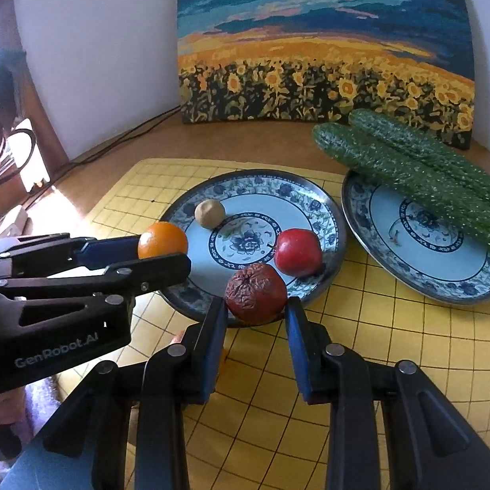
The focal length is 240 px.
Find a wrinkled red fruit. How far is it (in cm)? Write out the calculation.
Position in the image: (255, 296)
Opposite edges: (232, 312), (280, 276)
Apparent span = √((280 − 232)² + (312 − 276)²) = 60 px
Real span ≈ 2.7 cm
Distance from the camera = focal length × real span ÷ apparent span = 240 × 2.7 ÷ 60 = 10.8 cm
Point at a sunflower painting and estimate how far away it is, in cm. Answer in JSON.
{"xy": [286, 47], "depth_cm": 26.7}
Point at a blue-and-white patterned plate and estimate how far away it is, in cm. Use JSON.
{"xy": [425, 251], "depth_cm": 15.2}
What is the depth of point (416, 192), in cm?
14.9
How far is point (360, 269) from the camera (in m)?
0.157
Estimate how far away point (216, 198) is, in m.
0.214
